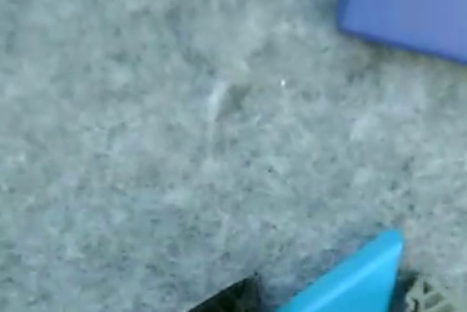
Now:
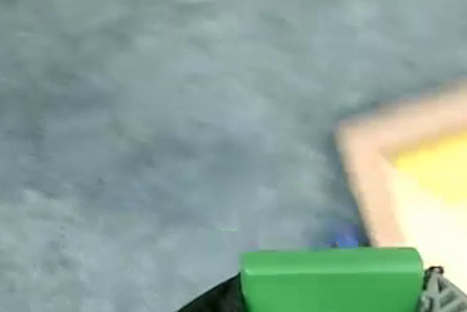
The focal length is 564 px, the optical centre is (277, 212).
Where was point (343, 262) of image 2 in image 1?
moved
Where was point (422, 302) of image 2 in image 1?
on the gripper
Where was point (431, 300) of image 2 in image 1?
on the gripper
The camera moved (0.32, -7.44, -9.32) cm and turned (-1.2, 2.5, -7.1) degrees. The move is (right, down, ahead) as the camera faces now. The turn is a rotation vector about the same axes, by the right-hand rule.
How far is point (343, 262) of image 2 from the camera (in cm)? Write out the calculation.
Same point in image 1: it moved, so can't triangulate
Estimated depth ≈ 11.8 cm
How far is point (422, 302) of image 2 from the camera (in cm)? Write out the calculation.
Same point in image 1: it moves with the camera, so can't triangulate
Estimated depth ≈ 11.4 cm
